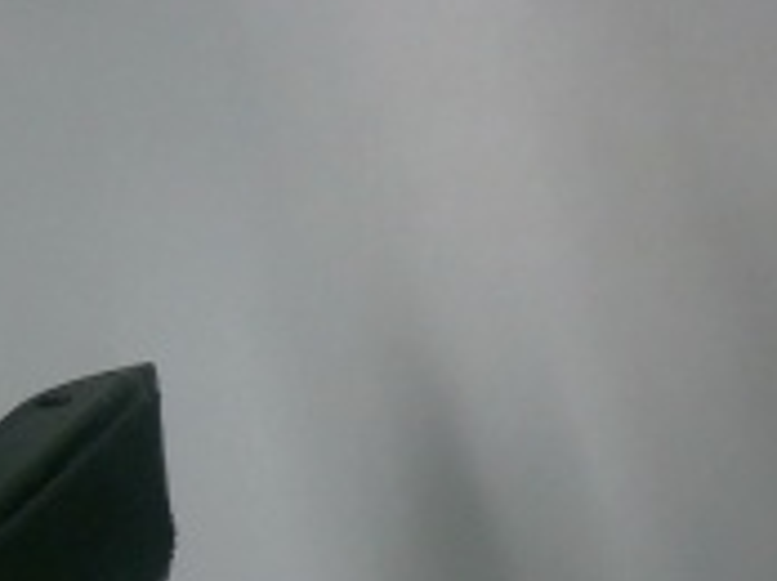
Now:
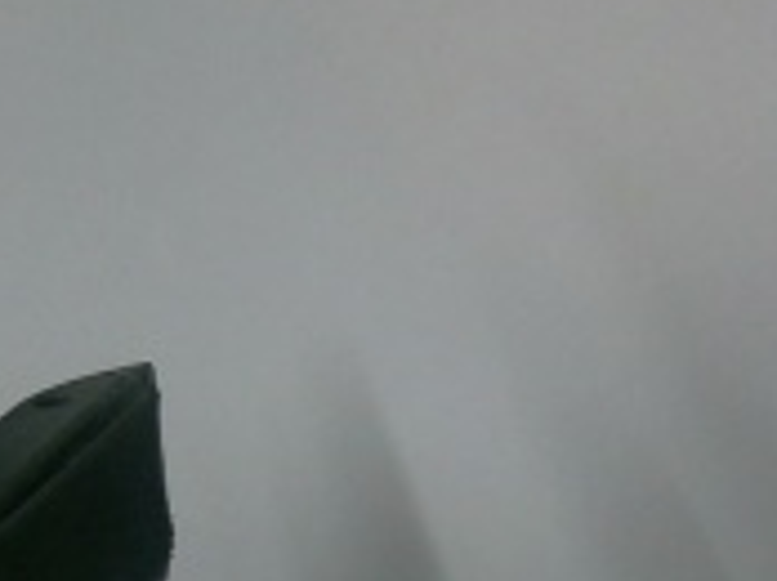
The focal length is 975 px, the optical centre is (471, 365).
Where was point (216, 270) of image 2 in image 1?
[177, 381]
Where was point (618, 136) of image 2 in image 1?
[584, 278]
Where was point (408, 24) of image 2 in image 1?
[389, 105]
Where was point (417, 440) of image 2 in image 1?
out of view
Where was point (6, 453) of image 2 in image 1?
on the gripper
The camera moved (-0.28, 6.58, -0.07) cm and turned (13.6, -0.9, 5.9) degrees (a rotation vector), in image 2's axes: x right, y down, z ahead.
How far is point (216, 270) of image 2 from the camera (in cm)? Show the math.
In image 1: (177, 381)
Lens distortion: small
Corrected for the turn = (177, 381) rotated by (-13.6, 0.9, -5.9) degrees = (199, 648)
Parallax in y = 648 - 270 = 378 px
Pixels from centre = 648 - 365 = 283 px
Depth = (focal length · move down - pixels from centre · move ahead) / parallax = (975 · 6.58 - 283 · (-0.07)) / 378 = (6415.5 - (-19.81)) / 378 = 6435.31 / 378 = 17.0 cm
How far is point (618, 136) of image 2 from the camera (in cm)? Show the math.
In image 1: (584, 278)
Lens distortion: small
Corrected for the turn = (584, 278) rotated by (-13.6, 0.9, -5.9) degrees = (603, 498)
Parallax in y = 498 - 136 = 362 px
Pixels from centre = 498 - 365 = 133 px
Depth = (focal length · move down - pixels from centre · move ahead) / parallax = (975 · 6.58 - 133 · (-0.07)) / 362 = (6415.5 - (-9.31)) / 362 = 6424.81 / 362 = 17.7 cm
